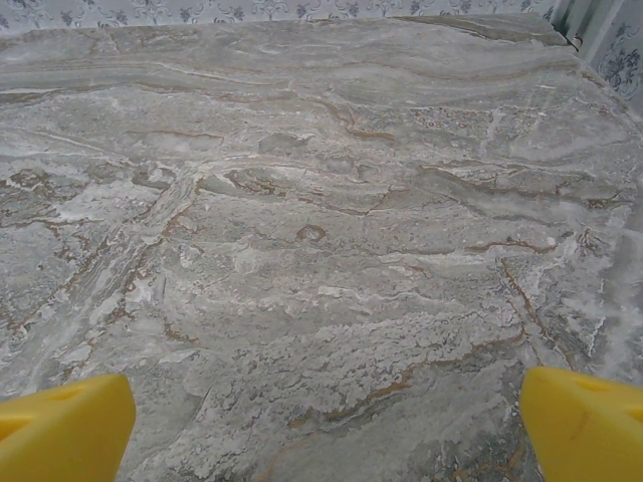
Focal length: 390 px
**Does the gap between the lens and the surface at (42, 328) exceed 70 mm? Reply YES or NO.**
YES

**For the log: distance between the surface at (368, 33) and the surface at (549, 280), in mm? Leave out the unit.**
273

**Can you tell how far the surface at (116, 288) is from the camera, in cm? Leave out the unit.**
18.6

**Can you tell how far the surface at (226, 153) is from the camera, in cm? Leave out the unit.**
24.8

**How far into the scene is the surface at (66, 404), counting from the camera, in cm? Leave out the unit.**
7.5

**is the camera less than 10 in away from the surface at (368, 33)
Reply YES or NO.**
NO

